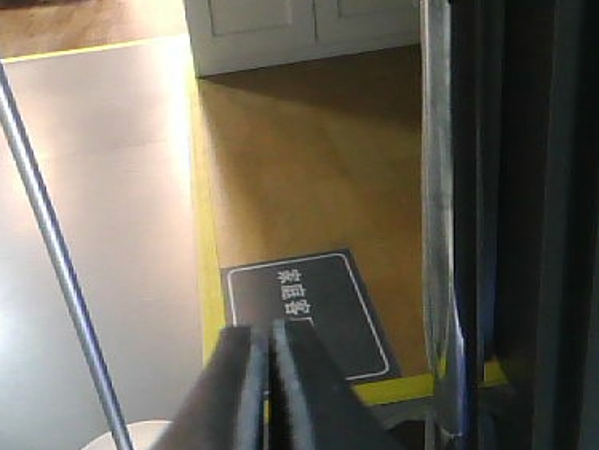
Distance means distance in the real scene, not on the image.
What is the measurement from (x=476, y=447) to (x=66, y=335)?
0.898 meters

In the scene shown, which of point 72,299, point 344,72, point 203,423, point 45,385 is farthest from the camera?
point 344,72

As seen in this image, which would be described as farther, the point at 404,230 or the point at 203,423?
the point at 404,230

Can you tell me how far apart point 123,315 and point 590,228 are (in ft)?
4.810

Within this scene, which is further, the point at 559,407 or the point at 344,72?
the point at 344,72

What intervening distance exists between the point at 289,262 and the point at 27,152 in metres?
0.960

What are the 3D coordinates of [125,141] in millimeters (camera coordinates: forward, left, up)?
(2510, 562, 272)

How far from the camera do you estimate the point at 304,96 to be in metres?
2.699

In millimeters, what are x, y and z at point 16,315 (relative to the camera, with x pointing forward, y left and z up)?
(1735, 626, -200)

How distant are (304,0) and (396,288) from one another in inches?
62.29

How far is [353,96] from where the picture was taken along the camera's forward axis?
2.666m

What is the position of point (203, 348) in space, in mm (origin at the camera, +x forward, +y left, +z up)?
(1584, 192, -247)

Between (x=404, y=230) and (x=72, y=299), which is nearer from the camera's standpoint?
(x=72, y=299)

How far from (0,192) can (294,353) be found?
92.49 inches

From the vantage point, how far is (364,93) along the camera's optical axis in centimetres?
268.7

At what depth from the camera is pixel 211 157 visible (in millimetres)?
2362

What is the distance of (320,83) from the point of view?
2.790 m

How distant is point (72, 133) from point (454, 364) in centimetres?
188.5

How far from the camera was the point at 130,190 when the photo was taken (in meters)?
2.215

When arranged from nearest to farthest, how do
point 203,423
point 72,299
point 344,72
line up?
1. point 203,423
2. point 72,299
3. point 344,72

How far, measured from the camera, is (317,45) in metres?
3.039

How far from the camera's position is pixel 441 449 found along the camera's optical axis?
3.819 ft

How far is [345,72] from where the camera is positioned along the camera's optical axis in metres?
2.864
